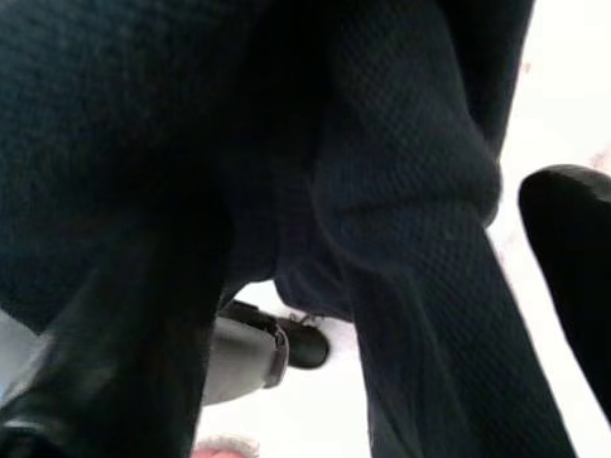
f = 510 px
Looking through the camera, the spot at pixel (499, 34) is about 0.06 m away.
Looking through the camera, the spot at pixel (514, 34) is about 0.06 m away.
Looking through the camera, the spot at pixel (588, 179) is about 0.08 m away.
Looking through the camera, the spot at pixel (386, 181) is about 0.06 m away.
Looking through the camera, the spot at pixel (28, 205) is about 0.07 m away.
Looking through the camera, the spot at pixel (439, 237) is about 0.06 m away.
